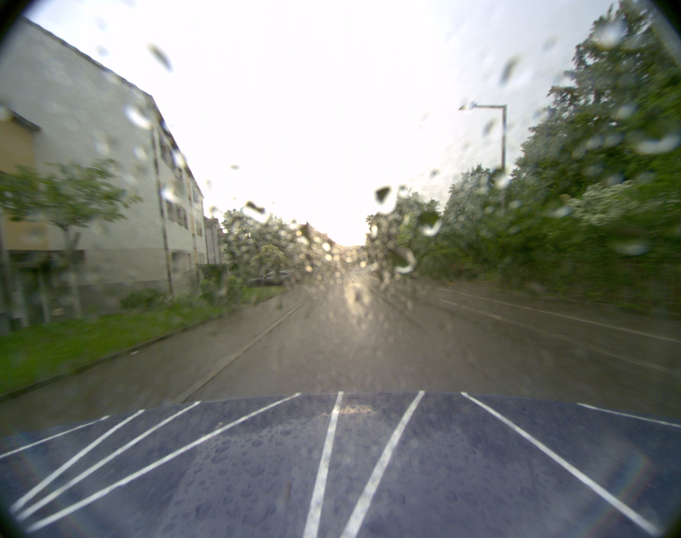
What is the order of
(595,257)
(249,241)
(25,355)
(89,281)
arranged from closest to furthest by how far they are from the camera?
(25,355) → (595,257) → (89,281) → (249,241)

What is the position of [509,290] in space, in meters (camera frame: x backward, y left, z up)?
(-10.24, -7.18, -0.80)

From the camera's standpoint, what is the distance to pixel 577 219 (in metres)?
8.42

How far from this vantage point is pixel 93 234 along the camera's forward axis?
352 inches

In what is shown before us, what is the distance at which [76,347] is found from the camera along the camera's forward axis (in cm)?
458

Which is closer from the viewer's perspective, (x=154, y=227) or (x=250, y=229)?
(x=154, y=227)

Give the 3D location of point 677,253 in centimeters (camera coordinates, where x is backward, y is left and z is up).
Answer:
(-501, -703, 37)

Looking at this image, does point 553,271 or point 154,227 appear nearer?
point 553,271

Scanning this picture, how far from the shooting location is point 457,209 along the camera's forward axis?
22247mm

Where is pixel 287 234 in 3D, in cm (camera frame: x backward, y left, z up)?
(-5675, 1287, 870)

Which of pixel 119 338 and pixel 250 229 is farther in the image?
pixel 250 229

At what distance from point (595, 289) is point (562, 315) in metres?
1.21

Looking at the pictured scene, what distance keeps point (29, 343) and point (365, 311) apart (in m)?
8.28

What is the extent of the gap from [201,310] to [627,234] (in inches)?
474

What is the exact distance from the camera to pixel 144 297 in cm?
798

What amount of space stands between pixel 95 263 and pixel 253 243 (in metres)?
32.3

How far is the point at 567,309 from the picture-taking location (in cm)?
723

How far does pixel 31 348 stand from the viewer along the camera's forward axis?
15.1 feet

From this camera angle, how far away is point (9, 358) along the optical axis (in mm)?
4107

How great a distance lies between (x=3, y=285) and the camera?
661 cm

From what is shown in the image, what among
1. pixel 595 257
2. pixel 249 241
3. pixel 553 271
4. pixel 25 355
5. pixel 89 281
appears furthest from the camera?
pixel 249 241

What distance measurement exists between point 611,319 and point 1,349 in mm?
13471

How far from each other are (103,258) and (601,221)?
16063 millimetres
